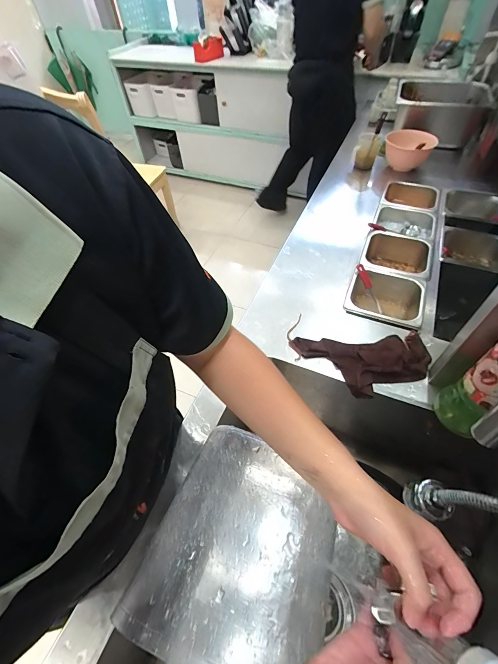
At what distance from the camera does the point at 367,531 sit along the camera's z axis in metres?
0.263

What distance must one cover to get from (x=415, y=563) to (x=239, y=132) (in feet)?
8.686

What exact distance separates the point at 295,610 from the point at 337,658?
0.196 feet

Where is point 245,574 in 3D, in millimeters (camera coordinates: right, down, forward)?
(-4, 263, 324)

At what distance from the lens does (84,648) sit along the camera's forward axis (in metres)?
0.372

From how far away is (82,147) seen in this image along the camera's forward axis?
0.180 metres

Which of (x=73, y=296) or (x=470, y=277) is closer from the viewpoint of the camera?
(x=73, y=296)

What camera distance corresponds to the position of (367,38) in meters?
1.559

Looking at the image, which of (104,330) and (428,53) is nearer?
(104,330)

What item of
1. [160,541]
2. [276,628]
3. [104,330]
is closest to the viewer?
[104,330]

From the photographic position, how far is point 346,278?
0.740 metres

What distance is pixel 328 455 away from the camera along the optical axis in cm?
30.3

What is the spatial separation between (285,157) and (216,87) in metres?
0.719

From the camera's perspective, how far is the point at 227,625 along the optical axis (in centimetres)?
29.8

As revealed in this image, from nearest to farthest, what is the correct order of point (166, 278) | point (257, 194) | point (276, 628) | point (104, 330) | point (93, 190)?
point (93, 190) < point (104, 330) < point (166, 278) < point (276, 628) < point (257, 194)

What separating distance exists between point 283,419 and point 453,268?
0.717 meters

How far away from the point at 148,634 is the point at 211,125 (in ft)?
9.477

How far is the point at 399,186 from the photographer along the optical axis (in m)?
1.015

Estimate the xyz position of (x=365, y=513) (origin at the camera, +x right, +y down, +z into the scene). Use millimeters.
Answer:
(104, 162, 266)

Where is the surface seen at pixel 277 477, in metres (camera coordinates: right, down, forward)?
(0.036, 0.189, 0.387)

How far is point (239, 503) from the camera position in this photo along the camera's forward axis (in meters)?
0.368

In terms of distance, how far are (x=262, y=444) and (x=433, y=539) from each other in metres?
0.215

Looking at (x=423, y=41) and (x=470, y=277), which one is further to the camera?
(x=423, y=41)
